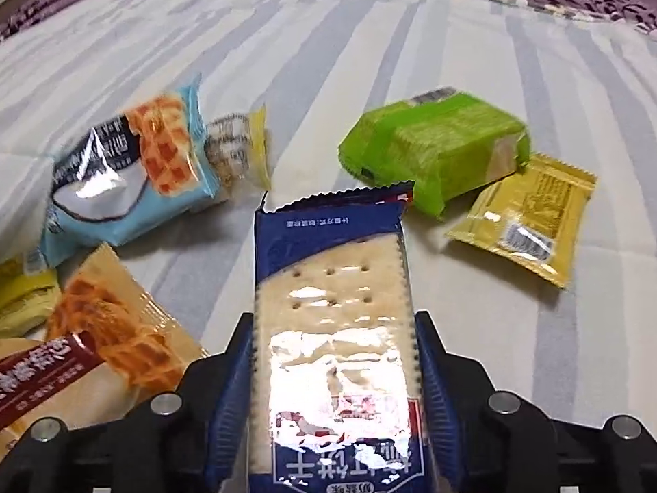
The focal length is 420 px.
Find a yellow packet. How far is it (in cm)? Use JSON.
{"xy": [528, 216], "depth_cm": 16.4}
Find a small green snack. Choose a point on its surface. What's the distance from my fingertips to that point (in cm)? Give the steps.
Where the fingertips would meet: pixel (338, 331), depth: about 12.9 cm
Small green snack: pixel (448, 142), depth: about 16.4 cm
Forward = object depth - fingertip depth = 16.4 - 12.9 = 3.5 cm
Right of the fingertips: about 4.4 cm
Down from the fingertips: about -6.6 cm
Straight-line distance = sqrt(forward^2 + right^2 + down^2) = sqrt(3.5^2 + 4.4^2 + (-6.6)^2) = 8.7 cm
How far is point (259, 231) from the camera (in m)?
0.13
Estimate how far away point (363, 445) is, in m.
0.09
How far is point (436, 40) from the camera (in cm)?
30.6
